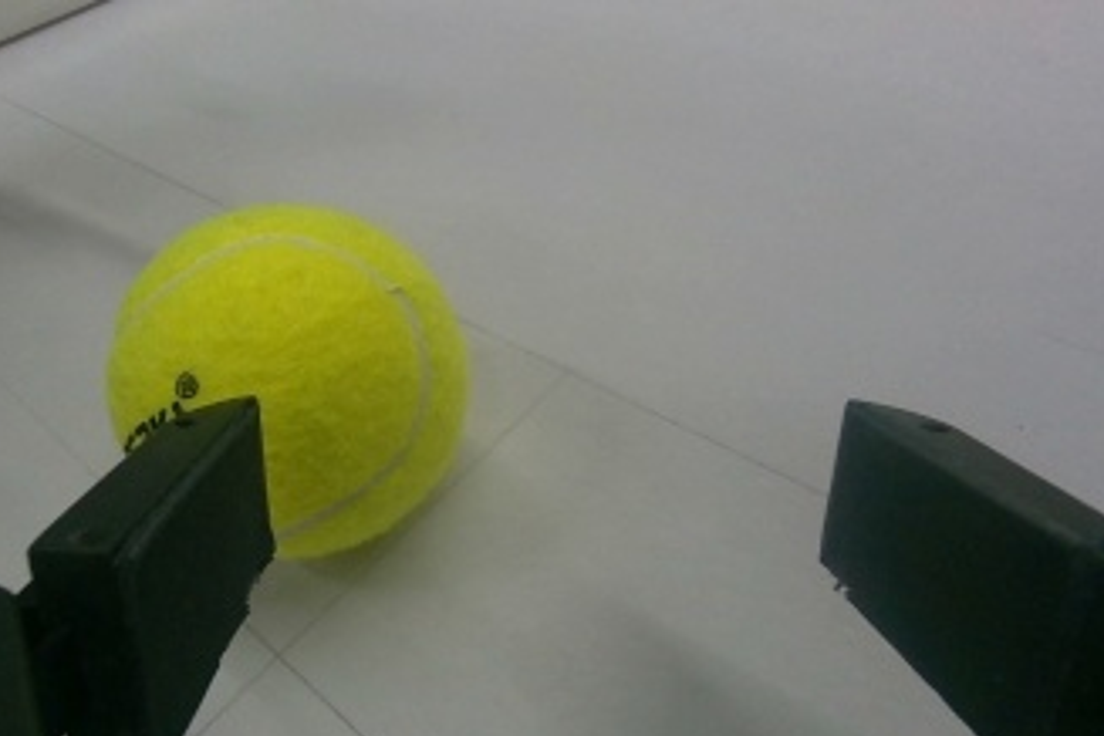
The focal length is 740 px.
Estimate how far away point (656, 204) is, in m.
0.225
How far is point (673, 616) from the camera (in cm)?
13.8
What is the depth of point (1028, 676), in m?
0.065
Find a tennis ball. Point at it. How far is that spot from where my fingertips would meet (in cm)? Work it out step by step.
Where the fingertips would meet: pixel (536, 447), depth ≈ 11.2 cm
Tennis ball: pixel (288, 312), depth ≈ 11.6 cm
Ahead = object depth - fingertip depth = 11.6 - 11.2 = 0.4 cm
Right of the fingertips ≈ -3.9 cm
Down from the fingertips ≈ -2.1 cm
Straight-line distance = √(ahead² + right² + down²) = √(0.4² + (-3.9)² + (-2.1)²) = 4.4 cm
